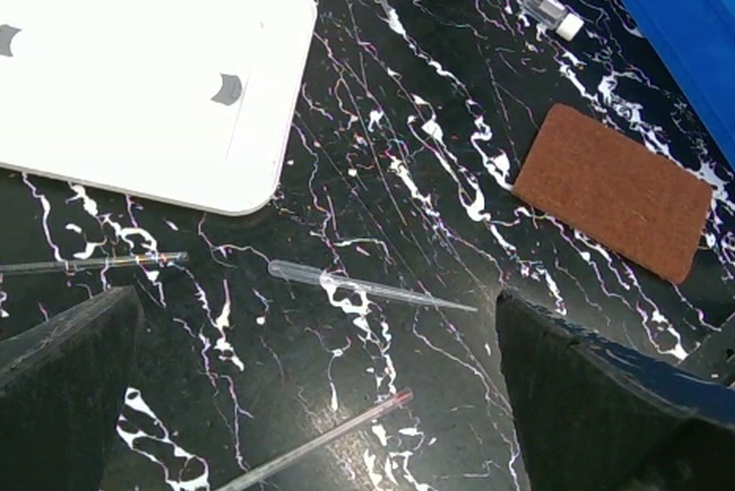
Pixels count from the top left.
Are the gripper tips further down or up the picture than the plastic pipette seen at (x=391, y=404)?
up

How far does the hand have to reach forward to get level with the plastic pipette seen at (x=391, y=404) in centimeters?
9.5

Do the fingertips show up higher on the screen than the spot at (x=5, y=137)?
no

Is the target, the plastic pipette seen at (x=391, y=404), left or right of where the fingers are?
right

